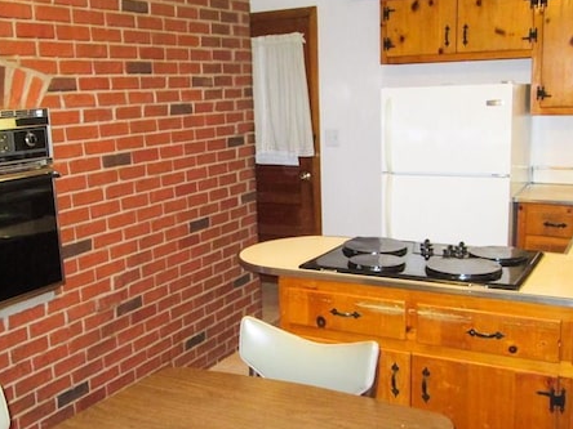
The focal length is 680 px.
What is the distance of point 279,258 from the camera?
2539 millimetres

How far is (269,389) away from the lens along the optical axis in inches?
69.3

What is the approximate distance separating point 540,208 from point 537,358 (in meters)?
1.90

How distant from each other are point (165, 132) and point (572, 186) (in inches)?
99.1

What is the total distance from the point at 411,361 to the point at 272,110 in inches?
120

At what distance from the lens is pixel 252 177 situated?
3979 millimetres

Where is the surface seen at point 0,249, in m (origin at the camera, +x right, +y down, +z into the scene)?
(-1.03, 0.13, 2.41)

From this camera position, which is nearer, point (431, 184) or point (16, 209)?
point (16, 209)

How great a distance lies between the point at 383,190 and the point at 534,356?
2.09 metres

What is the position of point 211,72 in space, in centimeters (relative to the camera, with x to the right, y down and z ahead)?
(-40, -75, 361)

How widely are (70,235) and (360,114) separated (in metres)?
2.56

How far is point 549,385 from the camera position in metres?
2.08

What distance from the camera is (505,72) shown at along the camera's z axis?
14.0ft

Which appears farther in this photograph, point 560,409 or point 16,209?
point 16,209

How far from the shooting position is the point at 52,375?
268cm

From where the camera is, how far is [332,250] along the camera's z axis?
2.63 meters

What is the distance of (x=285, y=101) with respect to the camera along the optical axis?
16.3ft

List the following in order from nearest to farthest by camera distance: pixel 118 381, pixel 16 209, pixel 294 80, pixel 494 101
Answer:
pixel 16 209 < pixel 118 381 < pixel 494 101 < pixel 294 80

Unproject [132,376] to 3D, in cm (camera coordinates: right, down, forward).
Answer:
(-72, 76, 312)

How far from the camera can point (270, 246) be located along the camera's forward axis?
8.92ft

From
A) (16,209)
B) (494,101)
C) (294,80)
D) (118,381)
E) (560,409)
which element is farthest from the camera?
(294,80)

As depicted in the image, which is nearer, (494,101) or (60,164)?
(60,164)

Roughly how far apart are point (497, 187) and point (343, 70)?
4.90 feet
